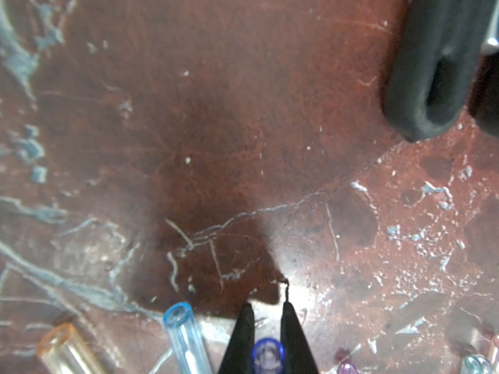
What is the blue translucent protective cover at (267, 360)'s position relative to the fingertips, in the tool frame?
0.0 inches to the right, then 0.1 inches down, then 0.6 inches back
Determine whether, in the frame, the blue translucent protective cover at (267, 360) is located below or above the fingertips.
below
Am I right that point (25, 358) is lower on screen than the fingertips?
yes
